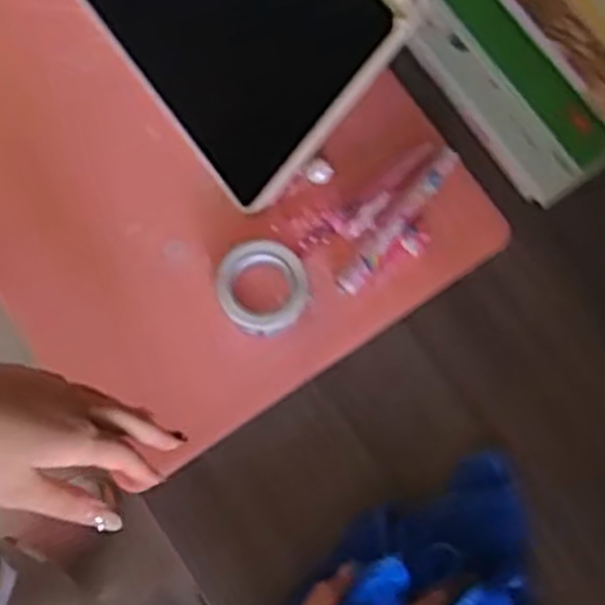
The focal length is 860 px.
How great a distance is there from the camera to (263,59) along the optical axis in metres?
0.682

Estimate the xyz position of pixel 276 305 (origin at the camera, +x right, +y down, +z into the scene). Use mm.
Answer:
(-18, 2, 570)

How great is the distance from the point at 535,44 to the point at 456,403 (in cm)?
24.7

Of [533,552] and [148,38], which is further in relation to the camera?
[148,38]

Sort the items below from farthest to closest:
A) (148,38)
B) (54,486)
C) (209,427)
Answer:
(148,38) → (209,427) → (54,486)

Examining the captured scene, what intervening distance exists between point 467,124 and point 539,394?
7.62 inches

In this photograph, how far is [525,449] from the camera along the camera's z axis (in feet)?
1.937

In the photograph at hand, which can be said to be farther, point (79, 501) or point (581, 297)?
point (581, 297)

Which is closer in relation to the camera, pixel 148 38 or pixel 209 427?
pixel 209 427

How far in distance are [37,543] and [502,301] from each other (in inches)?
33.17

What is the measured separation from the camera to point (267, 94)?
2.264 ft

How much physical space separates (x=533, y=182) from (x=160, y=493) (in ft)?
1.093

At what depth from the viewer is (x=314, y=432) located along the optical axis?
1.926 feet

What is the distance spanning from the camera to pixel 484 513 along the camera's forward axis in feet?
1.784

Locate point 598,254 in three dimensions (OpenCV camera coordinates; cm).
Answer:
(20.2, -3.3, 59.3)

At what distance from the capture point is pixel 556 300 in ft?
1.953

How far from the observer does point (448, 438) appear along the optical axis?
589mm

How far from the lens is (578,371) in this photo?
1.933 feet

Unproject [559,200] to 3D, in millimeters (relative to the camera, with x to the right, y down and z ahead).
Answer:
(180, -71, 608)

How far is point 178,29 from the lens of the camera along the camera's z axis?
26.80 inches

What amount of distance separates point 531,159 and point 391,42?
0.173 m

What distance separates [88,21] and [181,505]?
0.353m

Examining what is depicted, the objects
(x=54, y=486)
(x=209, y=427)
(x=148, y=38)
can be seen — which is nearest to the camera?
(x=54, y=486)
